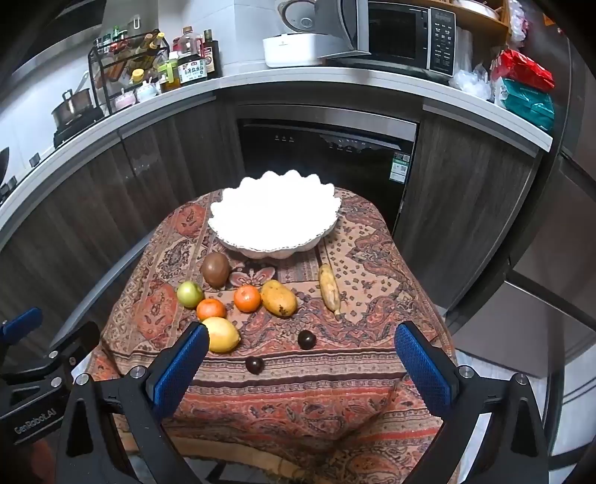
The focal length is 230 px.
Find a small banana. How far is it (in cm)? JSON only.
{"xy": [330, 291], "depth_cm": 37.4}
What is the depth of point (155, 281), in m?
0.425
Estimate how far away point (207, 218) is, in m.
0.568
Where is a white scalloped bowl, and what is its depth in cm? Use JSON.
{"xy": [294, 209], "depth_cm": 55.2}
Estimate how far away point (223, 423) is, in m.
0.263
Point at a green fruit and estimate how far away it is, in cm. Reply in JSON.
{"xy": [189, 293], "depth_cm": 36.3}
